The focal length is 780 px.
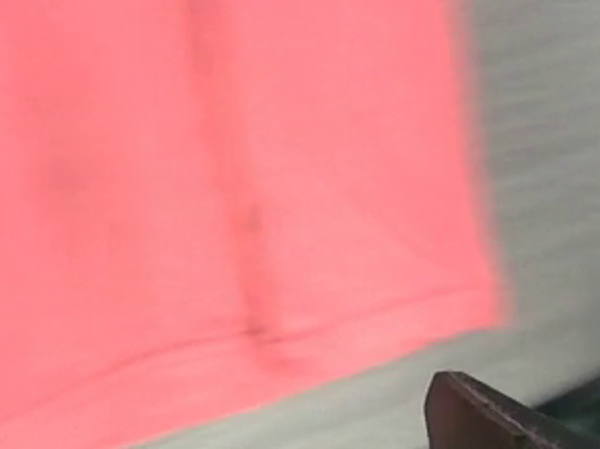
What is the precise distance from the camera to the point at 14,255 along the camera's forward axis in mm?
279

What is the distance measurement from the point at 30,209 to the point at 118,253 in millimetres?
37

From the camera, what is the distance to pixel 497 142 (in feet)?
1.248

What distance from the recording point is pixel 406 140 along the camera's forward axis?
0.356m

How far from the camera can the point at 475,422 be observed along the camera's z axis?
12.6 cm

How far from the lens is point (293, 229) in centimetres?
33.3

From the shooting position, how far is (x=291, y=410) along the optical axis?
341 mm

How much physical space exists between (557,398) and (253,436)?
0.176 metres

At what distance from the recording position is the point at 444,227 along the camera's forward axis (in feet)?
1.217

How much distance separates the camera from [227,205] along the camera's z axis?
318mm

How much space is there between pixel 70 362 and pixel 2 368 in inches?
1.01

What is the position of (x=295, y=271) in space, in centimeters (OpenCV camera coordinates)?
(-0.3, 2.0, 33.6)

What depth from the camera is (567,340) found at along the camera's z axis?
416mm

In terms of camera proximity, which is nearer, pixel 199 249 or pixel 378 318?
pixel 199 249

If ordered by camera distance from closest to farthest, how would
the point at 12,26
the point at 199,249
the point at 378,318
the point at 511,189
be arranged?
the point at 12,26 < the point at 199,249 < the point at 378,318 < the point at 511,189

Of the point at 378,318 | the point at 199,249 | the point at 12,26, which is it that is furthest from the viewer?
the point at 378,318

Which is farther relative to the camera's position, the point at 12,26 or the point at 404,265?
the point at 404,265

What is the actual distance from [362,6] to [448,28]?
4.5 centimetres

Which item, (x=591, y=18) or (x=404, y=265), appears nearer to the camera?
(x=404, y=265)

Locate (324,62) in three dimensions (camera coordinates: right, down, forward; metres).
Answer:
(0.009, -0.067, 0.333)

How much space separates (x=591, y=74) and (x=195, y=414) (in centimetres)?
25.4

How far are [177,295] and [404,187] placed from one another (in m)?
0.115

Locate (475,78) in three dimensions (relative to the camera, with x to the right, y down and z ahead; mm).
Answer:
(79, -66, 371)
